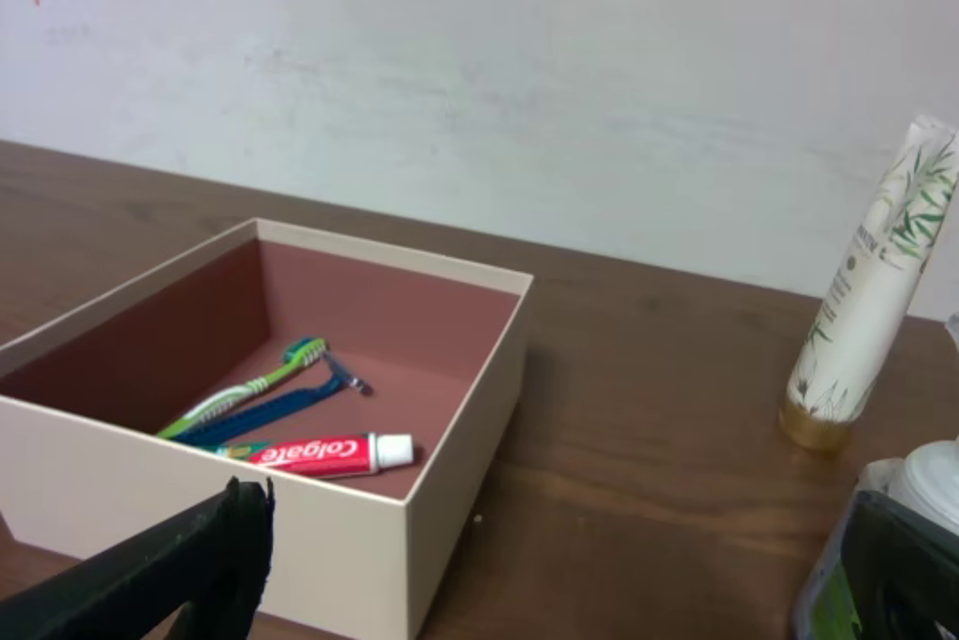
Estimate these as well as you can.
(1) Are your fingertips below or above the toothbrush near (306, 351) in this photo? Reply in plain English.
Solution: In the photo, the fingertips are below the toothbrush near (306, 351).
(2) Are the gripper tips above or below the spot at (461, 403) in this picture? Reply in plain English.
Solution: In the picture, the gripper tips are below the spot at (461, 403).
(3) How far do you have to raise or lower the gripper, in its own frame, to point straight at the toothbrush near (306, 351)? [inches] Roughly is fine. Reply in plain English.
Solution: The gripper should go 4 in down.
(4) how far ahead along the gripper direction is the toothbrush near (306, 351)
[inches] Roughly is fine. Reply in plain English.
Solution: The toothbrush near (306, 351): 11 in.
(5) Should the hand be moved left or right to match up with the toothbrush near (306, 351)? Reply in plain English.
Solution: Going by the photo, left.
